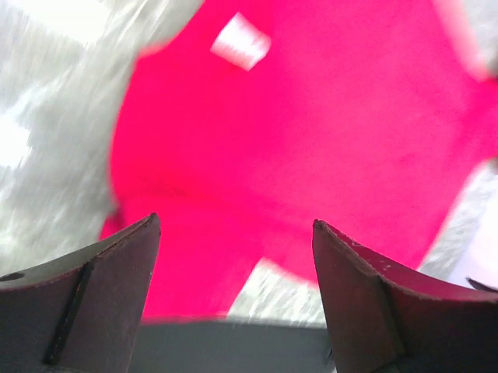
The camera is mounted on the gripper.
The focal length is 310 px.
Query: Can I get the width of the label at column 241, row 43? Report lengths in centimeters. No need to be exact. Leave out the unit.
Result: 5
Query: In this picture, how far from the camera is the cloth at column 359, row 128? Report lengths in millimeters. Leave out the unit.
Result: 409
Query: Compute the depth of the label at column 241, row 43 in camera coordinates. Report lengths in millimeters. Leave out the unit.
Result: 290
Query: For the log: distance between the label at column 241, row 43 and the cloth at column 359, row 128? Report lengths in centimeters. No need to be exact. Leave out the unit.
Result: 20
